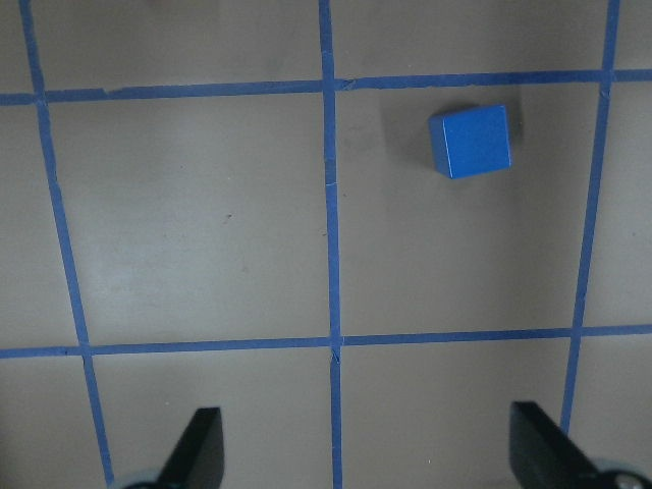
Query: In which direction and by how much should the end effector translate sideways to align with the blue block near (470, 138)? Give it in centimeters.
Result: 9.7 centimeters to the right
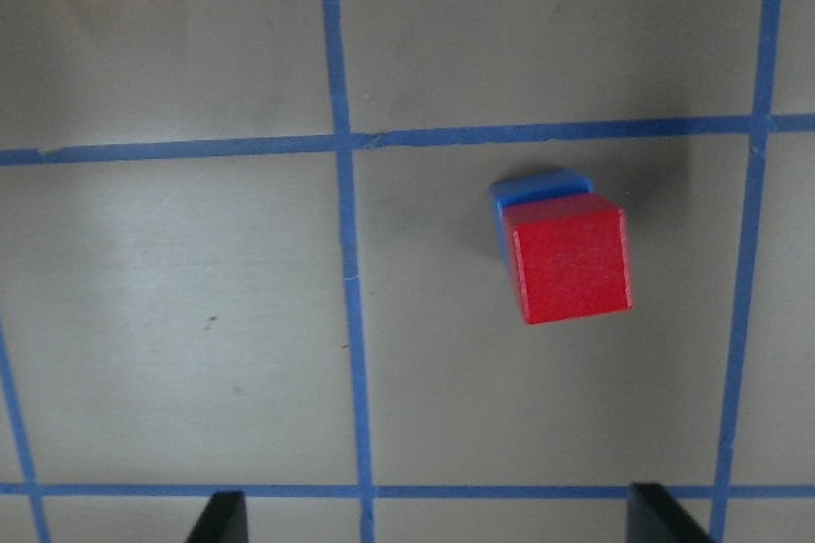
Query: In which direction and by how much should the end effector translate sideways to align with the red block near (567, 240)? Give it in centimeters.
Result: 7.0 centimeters to the right
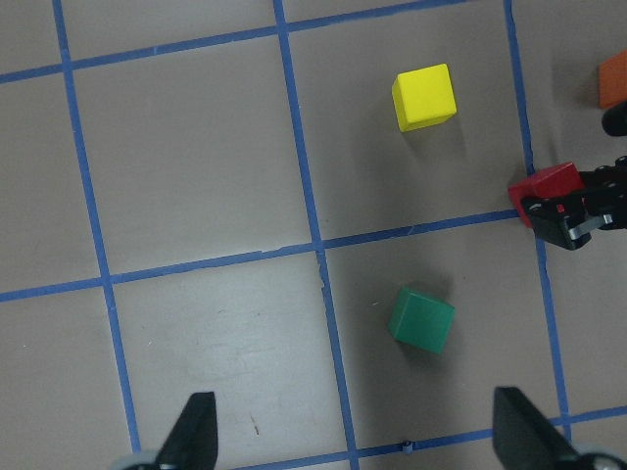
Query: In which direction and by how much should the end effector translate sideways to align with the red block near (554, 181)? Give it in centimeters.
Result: 21.8 centimeters to the right
